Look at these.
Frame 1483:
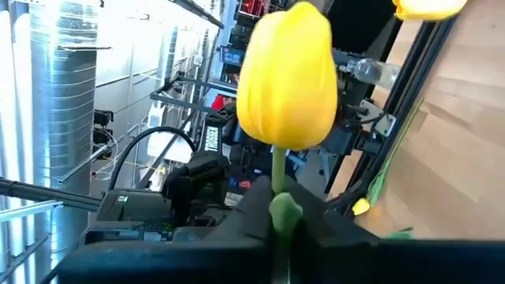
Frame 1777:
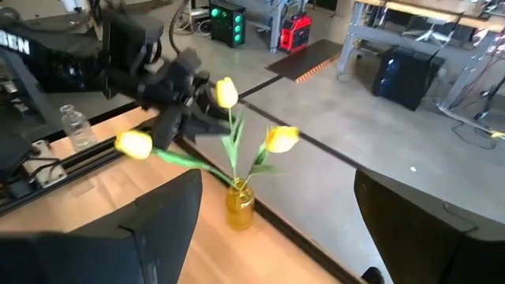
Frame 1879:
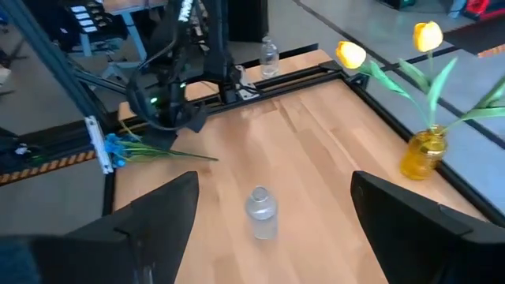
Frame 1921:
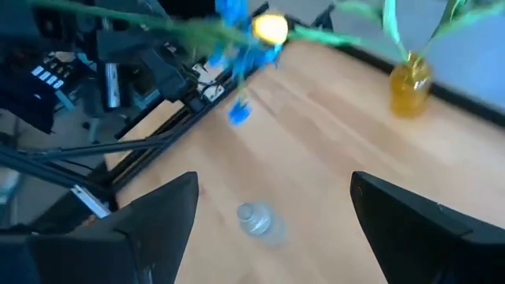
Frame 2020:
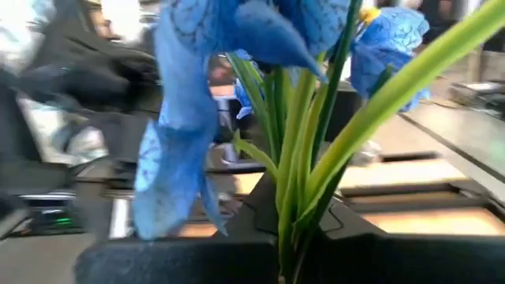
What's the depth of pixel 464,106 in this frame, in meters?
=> The depth is 3.30 meters.
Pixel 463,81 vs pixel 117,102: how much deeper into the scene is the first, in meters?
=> The gap is 3.48 meters.
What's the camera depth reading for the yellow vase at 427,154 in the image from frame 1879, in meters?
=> 0.51 meters.
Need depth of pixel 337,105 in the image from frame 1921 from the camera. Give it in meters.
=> Looks like 0.58 meters.
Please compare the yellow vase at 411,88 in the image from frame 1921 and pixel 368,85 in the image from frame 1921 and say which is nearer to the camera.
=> The yellow vase at 411,88 in the image from frame 1921, I think.
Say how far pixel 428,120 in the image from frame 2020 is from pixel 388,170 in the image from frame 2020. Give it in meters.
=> Best guess: 2.98 meters.
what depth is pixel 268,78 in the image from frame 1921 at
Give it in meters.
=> Somewhere near 0.71 meters.
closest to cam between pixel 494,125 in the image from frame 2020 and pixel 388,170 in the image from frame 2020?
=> Going with pixel 388,170 in the image from frame 2020.
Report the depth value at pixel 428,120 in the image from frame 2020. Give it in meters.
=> Close to 3.05 meters.
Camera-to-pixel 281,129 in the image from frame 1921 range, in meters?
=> The camera is 0.61 meters from pixel 281,129 in the image from frame 1921.
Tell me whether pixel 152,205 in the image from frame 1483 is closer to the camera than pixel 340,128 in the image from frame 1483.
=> yes
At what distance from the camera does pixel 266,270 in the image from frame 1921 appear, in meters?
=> Depth: 0.47 meters.
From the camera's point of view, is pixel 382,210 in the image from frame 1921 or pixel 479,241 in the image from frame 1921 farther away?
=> My answer is pixel 382,210 in the image from frame 1921.
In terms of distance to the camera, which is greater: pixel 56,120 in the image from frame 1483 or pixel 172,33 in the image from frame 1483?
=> Probably pixel 172,33 in the image from frame 1483.
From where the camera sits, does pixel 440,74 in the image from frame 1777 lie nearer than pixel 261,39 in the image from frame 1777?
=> yes
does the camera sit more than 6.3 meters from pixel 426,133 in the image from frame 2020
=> no
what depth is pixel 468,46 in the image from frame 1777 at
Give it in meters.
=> I'd estimate 2.34 meters.
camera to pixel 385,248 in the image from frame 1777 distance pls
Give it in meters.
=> About 0.09 meters.
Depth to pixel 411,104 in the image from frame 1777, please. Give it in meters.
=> Estimated at 2.58 meters.
